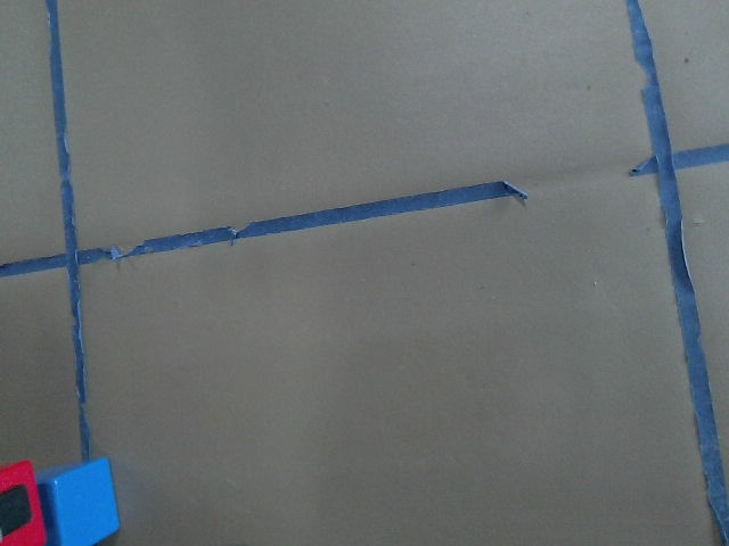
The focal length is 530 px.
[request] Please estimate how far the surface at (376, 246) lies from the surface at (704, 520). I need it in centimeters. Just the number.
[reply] 24.2
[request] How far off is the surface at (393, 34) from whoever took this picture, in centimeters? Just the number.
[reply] 34.1
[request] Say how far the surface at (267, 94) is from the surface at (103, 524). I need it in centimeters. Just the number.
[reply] 30.6
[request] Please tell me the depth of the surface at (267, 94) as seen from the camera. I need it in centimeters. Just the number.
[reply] 35.7
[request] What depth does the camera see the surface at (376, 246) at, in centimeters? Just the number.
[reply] 33.6
